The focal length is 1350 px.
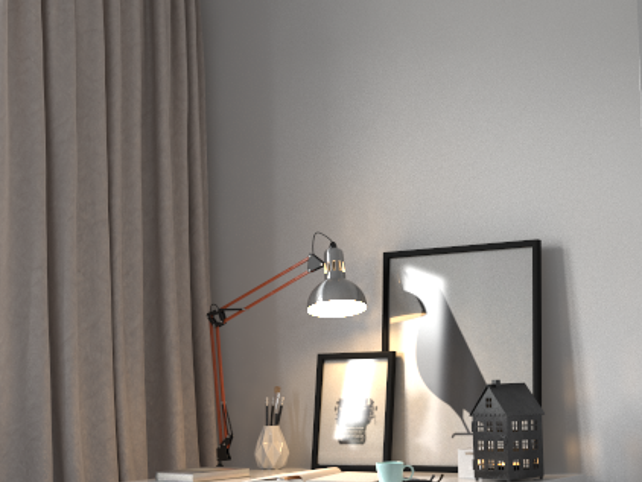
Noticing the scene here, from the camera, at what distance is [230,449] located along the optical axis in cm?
418

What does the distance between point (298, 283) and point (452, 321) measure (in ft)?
1.93

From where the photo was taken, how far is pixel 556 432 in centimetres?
352

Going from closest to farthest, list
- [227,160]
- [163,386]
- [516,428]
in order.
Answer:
1. [516,428]
2. [163,386]
3. [227,160]

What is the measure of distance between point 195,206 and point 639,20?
153cm

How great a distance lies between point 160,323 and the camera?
13.2 ft

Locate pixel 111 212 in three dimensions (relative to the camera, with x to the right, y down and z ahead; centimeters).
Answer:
(-60, -8, 390)

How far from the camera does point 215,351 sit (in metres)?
4.00

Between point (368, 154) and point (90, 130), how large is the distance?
2.61 ft

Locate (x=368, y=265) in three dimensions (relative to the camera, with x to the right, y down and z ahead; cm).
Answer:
(14, 7, 391)

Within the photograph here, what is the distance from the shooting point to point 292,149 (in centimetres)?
411

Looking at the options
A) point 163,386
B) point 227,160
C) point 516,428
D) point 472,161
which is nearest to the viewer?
point 516,428

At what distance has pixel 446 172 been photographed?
3778 millimetres

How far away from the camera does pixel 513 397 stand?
10.8 feet

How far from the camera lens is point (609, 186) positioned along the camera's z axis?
348 cm

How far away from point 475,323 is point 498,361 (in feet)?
0.41

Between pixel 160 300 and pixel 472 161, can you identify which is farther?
pixel 160 300

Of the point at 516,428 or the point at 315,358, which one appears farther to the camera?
the point at 315,358

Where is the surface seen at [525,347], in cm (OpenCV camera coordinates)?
(54, 28, 352)

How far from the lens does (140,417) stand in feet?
12.8

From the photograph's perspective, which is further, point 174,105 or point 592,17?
point 174,105

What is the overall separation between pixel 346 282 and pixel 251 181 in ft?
2.16

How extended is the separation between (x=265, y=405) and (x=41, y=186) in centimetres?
97
